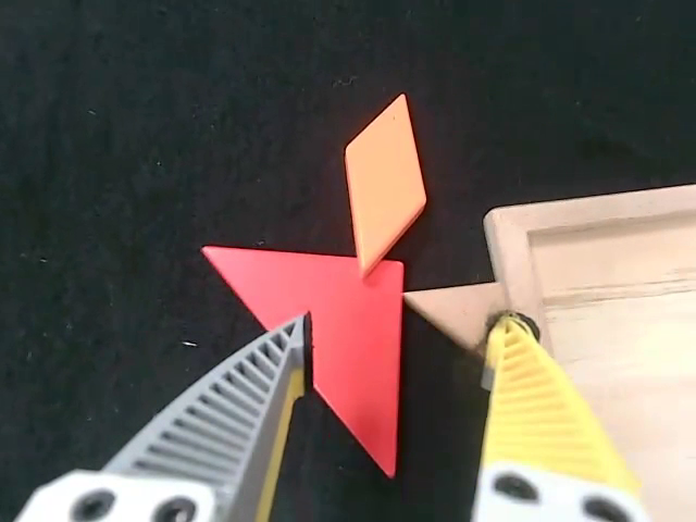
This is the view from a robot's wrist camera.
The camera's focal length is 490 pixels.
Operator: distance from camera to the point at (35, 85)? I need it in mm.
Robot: around 194 millimeters
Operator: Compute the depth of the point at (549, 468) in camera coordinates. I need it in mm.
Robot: around 81 millimeters
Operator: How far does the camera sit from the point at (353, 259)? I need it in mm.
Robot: around 172 millimeters
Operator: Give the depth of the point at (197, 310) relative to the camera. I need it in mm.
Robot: around 168 millimeters
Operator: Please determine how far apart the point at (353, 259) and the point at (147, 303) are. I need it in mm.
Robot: around 72 millimeters
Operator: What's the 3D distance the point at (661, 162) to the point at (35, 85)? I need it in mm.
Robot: around 241 millimeters
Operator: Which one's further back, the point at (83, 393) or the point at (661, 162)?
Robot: the point at (661, 162)
